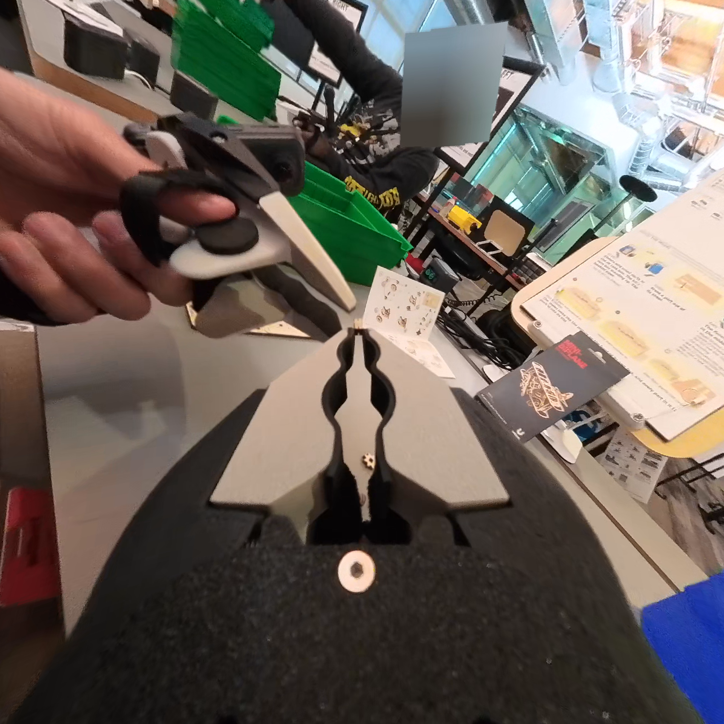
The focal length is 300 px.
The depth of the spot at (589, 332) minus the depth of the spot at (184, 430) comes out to 11.7 inches.
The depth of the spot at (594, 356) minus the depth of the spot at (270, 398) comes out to 14.4 inches.
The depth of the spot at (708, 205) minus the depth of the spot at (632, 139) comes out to -137.6 inches.
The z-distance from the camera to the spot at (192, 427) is 8.1 inches.
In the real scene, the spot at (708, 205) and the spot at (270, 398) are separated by 31.0 inches, point to point.
